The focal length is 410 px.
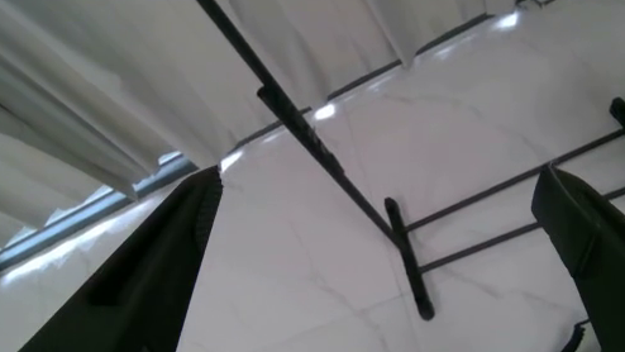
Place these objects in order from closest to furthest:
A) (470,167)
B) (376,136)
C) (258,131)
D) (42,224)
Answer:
(470,167) → (376,136) → (258,131) → (42,224)

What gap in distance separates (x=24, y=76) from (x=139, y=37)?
402 millimetres

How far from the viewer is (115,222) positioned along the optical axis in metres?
1.982

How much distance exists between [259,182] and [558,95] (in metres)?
1.117

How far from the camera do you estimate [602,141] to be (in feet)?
3.590

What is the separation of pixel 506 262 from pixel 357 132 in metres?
0.743

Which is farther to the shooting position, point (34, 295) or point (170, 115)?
point (34, 295)

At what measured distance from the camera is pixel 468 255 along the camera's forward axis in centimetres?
111.6

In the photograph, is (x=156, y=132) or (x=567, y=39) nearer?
(x=567, y=39)

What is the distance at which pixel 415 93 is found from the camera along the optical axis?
154.0 centimetres

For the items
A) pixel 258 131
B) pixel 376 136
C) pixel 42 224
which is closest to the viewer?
pixel 376 136

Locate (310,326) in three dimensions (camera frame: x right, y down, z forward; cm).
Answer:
(-0.3, 45.7, 123.6)

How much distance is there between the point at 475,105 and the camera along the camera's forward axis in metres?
1.379

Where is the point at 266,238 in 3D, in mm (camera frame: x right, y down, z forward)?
(-164, 230, 1509)

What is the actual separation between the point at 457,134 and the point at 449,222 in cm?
32.7

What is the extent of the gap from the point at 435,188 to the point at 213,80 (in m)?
0.914

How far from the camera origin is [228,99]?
1667 millimetres

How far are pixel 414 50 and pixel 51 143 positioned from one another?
4.641ft

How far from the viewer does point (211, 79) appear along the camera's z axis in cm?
158.4

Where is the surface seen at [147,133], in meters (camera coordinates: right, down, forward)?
(-0.663, -0.170, 1.720)

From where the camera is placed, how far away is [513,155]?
1214 mm

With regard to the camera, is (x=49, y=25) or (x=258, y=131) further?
(x=258, y=131)

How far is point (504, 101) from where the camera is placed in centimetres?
133.2
